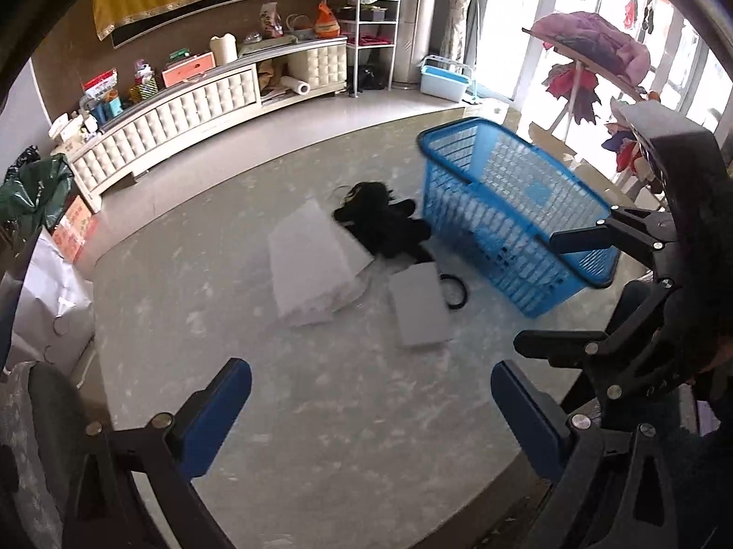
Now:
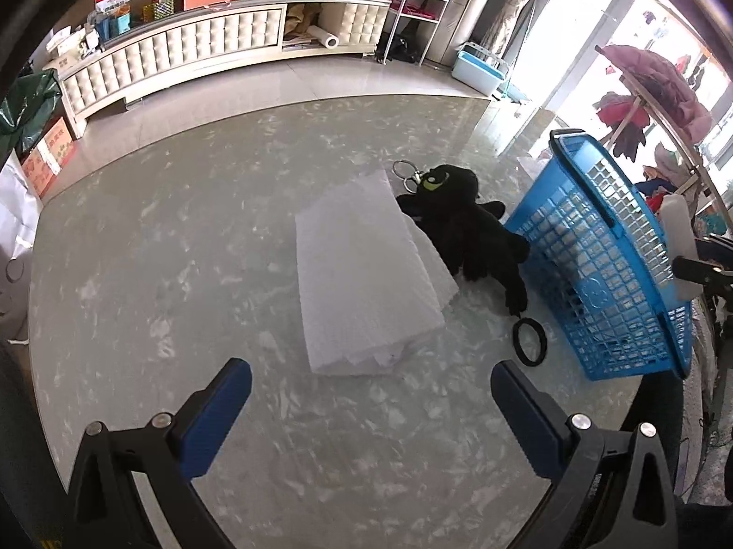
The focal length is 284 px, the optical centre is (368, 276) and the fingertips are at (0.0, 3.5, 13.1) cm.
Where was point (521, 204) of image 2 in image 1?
[424, 194]
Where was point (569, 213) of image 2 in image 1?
[445, 187]
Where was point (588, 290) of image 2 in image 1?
[482, 239]
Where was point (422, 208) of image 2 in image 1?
[354, 216]
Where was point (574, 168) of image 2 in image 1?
[425, 149]
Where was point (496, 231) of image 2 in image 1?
[402, 220]
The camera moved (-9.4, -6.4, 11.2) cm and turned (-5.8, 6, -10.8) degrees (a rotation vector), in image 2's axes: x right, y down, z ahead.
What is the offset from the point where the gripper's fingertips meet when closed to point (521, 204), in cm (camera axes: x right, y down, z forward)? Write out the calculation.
In image 1: (424, 194)
Lens distortion: too large to triangulate
Depth by eye ≈ 24.4 cm
Right of the camera ≈ 15.1 cm
Down from the camera ≈ -7.1 cm
From the fingertips = (right, down, depth) - fingertips = (15.1, -7.1, 24.4) - (0.0, 3.5, 13.1) = (15.1, -10.6, 11.3) cm
Between the fingers? no
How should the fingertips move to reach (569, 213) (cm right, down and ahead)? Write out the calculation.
In image 1: (445, 187)
Lens distortion: too large to triangulate
Depth by eye ≈ 19.4 cm
Right of the camera ≈ 17.3 cm
Down from the camera ≈ -5.4 cm
From the fingertips = (right, down, depth) - fingertips = (17.3, -5.4, 19.4) - (0.0, 3.5, 13.1) = (17.3, -8.9, 6.3) cm
Between the fingers? no
